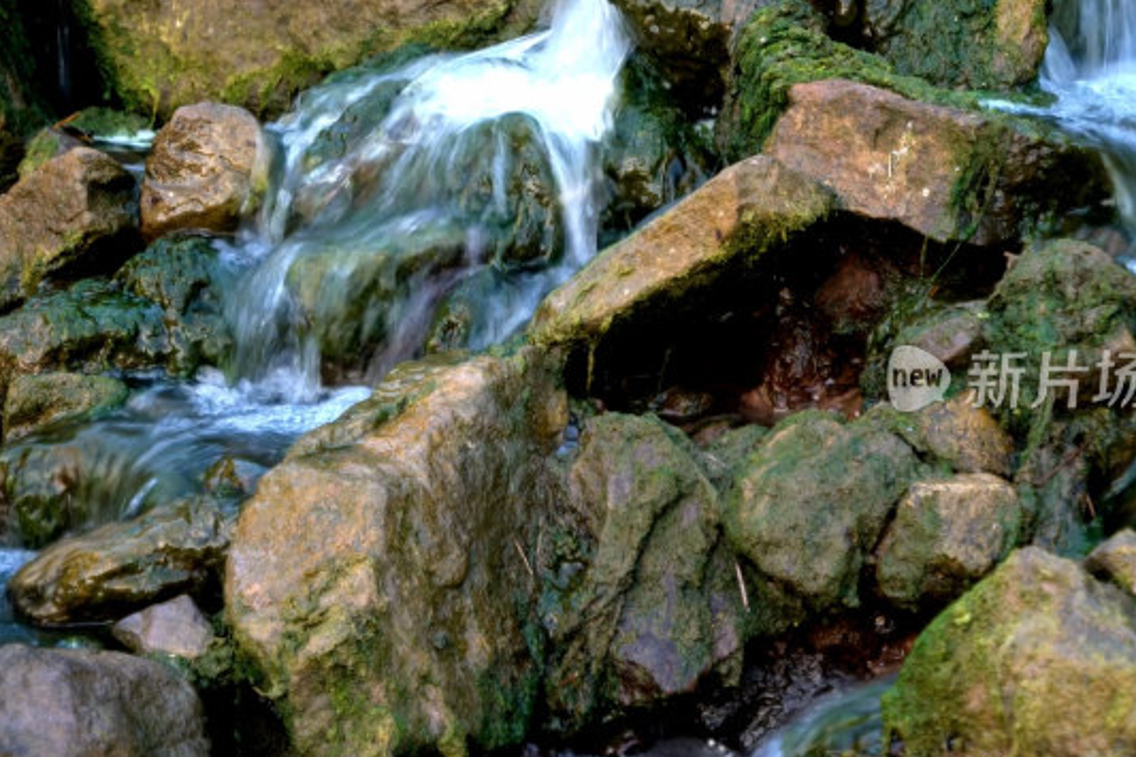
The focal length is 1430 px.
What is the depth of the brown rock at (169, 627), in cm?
412.1
